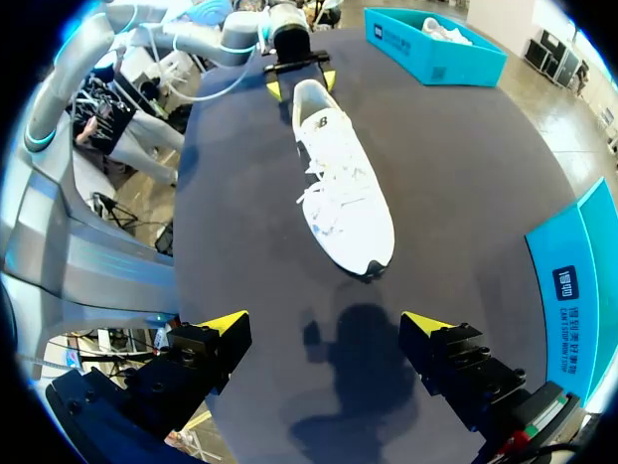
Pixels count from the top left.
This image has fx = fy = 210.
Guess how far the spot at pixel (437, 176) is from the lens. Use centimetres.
29.0

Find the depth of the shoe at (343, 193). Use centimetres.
23.6

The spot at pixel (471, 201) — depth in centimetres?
26.3

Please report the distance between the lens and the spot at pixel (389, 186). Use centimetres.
30.3

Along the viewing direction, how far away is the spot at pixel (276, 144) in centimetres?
38.2

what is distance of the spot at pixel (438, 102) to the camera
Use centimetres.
33.8

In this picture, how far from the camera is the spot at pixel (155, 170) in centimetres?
128.5

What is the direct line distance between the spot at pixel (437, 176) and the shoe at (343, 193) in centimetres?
18.6

